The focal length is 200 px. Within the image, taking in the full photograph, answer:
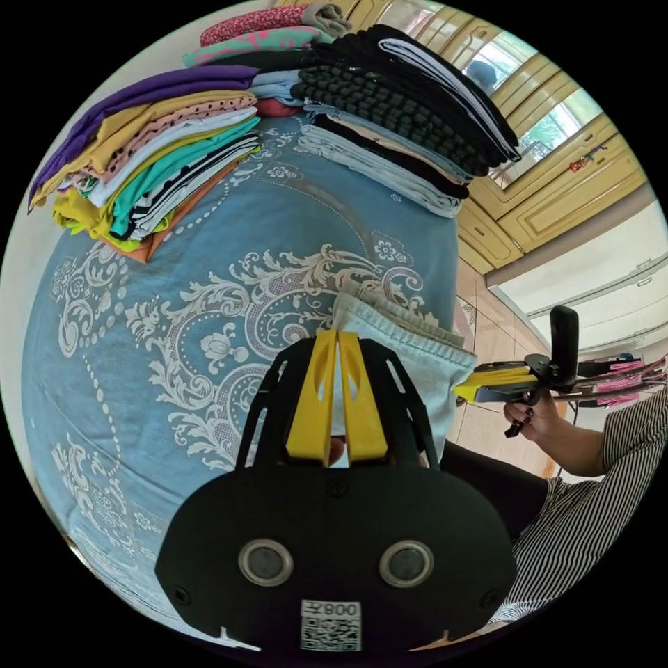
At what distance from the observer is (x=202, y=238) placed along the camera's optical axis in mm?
256

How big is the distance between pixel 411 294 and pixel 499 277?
1.530 meters

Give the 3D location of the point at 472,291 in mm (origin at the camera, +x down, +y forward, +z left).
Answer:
(-374, 1277, -1050)

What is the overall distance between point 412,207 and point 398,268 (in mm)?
201

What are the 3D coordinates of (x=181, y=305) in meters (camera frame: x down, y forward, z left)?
(-0.053, 0.236, 0.232)

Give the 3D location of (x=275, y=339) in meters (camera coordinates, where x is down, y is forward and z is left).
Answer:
(-0.002, 0.269, 0.086)

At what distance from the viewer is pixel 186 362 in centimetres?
22.8

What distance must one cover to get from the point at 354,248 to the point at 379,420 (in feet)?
1.049

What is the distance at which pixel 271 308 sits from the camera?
273 millimetres

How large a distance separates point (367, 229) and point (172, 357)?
39.6cm

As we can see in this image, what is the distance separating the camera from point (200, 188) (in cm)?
23.7

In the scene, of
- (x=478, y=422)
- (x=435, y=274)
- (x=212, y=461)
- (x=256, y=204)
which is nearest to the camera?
(x=212, y=461)

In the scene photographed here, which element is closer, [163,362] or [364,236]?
[163,362]

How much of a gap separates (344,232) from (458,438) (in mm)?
1444

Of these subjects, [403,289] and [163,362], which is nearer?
[163,362]

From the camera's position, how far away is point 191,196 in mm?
232

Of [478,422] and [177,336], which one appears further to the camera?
[478,422]

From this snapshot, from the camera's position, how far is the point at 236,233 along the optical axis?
0.273 metres

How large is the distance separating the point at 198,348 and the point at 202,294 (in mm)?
80

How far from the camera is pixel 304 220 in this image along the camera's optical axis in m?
0.309

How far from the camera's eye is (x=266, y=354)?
262 millimetres

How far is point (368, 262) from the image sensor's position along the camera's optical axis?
328 millimetres

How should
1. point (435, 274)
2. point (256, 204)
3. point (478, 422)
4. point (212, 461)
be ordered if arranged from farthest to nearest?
point (478, 422) → point (435, 274) → point (256, 204) → point (212, 461)
